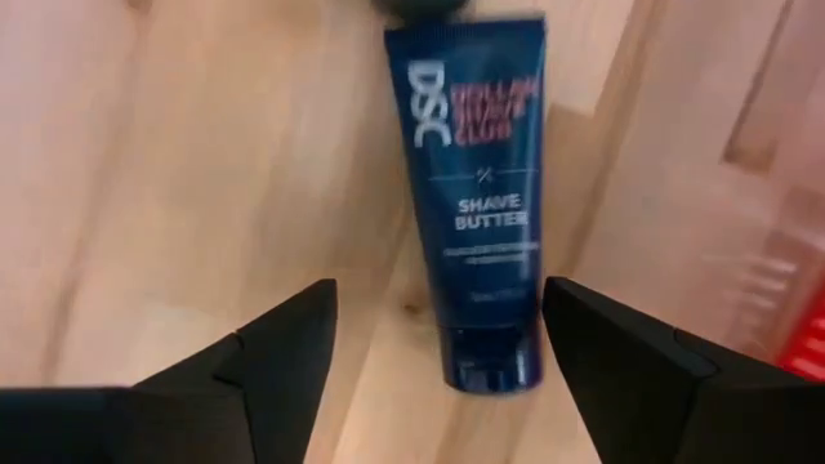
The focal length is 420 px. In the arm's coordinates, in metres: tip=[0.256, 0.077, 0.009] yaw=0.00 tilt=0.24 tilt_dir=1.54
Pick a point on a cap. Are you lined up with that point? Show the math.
Cap: pixel (491, 356)
Spot straight below the gripper: (452, 304)
Error right in the picture ≈ 0.009 m
Error up in the picture ≈ -0.011 m
Picture right, in the arm's axes = (cos(yaw), sin(yaw)) = (cos(0.00), sin(0.00)) = (1.000, 0.000)
Picture up, in the arm's axes = (-sin(yaw), cos(yaw)) = (0.000, 1.000)
Move = error right · picture right + error up · picture up = 0.009 · (1.000, 0.000) + (-0.011) · (0.000, 1.000) = (0.009, -0.011) m
Goal = tip + move = (0.256, 0.077) + (0.009, -0.011) = (0.265, 0.066) m
Distance to move = √(0.009² + (-0.011)²) = 0.014 m
Lined up (within 0.02 m)? 0.014 < 0.02, so yes
